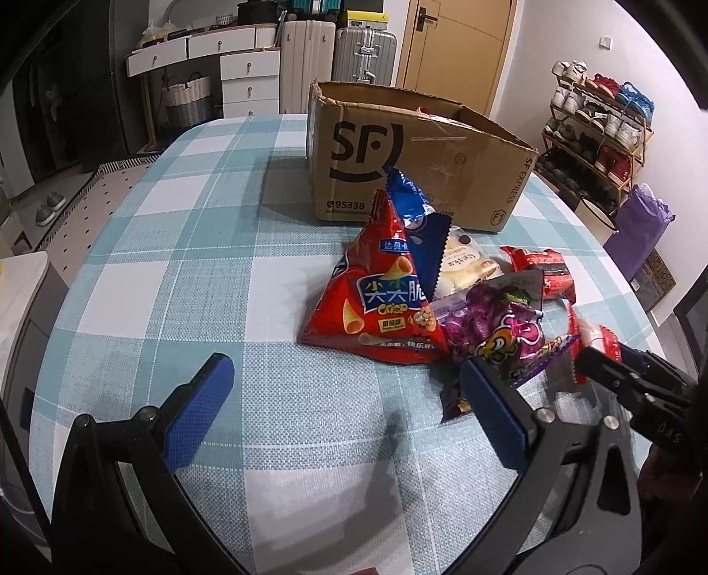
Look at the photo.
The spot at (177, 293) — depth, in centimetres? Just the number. 17.1
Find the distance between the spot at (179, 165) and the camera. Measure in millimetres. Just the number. 304
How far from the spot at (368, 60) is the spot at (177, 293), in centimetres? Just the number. 161.4
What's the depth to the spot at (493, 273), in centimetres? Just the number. 19.8
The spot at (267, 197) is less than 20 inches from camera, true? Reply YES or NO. YES
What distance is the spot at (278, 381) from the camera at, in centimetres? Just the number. 14.2
